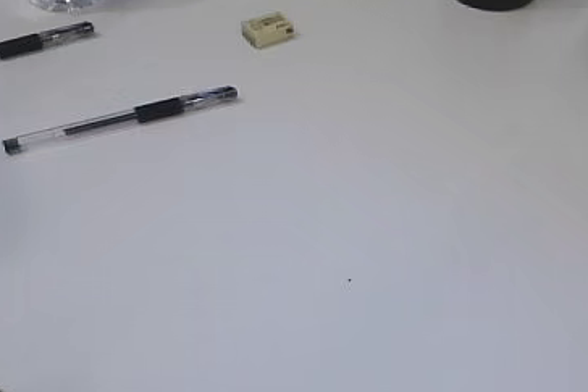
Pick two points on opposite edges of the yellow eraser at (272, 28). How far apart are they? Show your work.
True size ≈ 3.5 cm
Endpoints: (246, 37), (290, 22)
Size in pixels = sqrt((290 - 246)^2 + (37 - 22)^2) = 46 px
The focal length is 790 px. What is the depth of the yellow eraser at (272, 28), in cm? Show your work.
Distance = focal length * true size / size in pixels = 790 * 3.5 / 46 = 60.1 cm
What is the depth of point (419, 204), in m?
0.49
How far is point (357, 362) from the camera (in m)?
0.41
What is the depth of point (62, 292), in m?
0.43
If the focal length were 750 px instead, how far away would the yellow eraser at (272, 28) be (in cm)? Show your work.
Distance = focal length * true size / size in pixels = 750 * 3.5 / 46 = 57.1 cm
